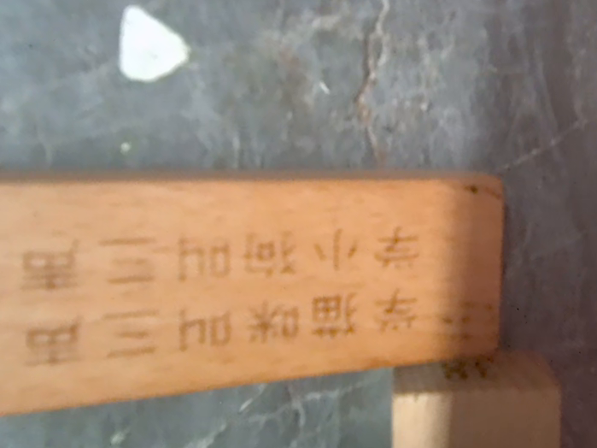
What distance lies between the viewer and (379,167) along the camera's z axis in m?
0.092

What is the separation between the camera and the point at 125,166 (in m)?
0.089

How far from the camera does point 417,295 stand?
80mm

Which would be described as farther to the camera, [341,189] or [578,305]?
[578,305]

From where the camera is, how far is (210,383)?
0.080 meters

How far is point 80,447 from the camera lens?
3.71 inches

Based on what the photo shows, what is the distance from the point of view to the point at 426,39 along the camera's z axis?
8.9 cm

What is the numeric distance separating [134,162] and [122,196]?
0.047ft

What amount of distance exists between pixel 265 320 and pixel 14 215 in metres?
0.029

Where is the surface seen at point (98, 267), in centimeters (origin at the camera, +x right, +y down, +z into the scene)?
(-2.1, 0.4, 7.6)

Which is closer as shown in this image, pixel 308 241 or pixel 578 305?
pixel 308 241

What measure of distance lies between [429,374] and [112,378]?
4.2 centimetres

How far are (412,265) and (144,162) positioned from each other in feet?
0.129

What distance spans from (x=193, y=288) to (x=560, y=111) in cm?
6.5

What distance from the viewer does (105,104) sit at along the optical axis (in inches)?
3.44

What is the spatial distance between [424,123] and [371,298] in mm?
29

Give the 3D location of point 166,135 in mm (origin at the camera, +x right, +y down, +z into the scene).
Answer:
(-17, -12, 89)

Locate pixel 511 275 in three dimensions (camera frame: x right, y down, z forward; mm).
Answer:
(38, 9, 97)

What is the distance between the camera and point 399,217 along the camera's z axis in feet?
0.258

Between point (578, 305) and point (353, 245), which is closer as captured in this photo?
point (353, 245)

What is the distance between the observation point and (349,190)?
0.254ft
